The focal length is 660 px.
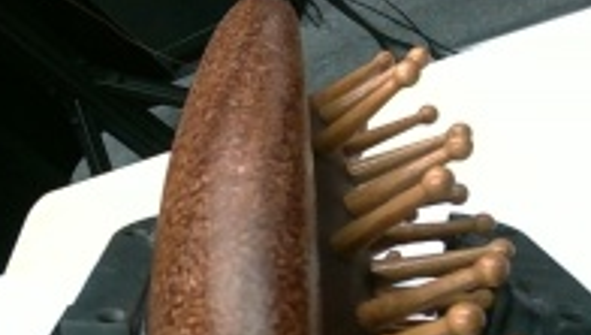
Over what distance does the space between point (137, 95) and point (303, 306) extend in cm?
153.4

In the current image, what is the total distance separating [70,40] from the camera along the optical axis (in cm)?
147.3

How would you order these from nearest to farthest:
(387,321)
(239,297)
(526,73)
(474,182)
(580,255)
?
(239,297) < (387,321) < (580,255) < (474,182) < (526,73)

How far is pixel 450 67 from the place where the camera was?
1.229 ft

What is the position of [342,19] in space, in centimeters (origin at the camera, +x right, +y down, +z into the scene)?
(10.7, -34.5, 159.2)

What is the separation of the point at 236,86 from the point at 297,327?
0.099 ft

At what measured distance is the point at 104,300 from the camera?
0.256 feet

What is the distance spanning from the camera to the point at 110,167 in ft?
4.964

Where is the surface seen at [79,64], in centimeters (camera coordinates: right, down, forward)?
(-48.6, -22.9, 147.1)

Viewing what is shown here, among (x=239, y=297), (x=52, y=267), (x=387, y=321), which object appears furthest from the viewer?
(x=52, y=267)

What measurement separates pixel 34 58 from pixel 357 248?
1433 millimetres

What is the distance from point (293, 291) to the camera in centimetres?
6.4

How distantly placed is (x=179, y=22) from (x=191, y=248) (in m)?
1.659

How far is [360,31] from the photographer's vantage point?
1.527m

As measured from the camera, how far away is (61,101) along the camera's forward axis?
1.485 metres

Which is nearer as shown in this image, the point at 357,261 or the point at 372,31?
the point at 357,261

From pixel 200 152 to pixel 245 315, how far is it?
0.066 ft

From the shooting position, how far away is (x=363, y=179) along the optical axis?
94mm

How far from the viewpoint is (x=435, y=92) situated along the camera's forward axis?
37.1cm

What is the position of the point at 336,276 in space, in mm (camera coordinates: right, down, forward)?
(5, 14, 85)

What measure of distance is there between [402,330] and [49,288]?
435mm

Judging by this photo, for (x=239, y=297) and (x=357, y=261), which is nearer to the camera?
(x=239, y=297)

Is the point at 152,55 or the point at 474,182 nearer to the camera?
the point at 474,182
